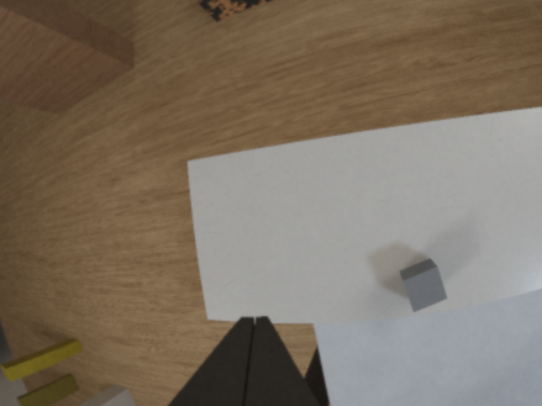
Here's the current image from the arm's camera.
What is the distance between the camera and the block at pixel <424, 284>? ~30.6 centimeters
How far back from the lens is point <96, 157>? ~171.2 centimeters
So how far away from us is point <501, 161> in this picture? ~30.3 centimeters
Estimate, in the real 3D scene, the distance from point <172, 257> to point <350, 296>. ~132.9 centimeters
depth check: point <322, 210> vs point <493, 54>, which is farther point <493, 54>
Find the depth of point <526, 300>. ~29.7 centimeters
Figure out whether point <172, 257> or point <350, 296> is nearer the camera. point <350, 296>
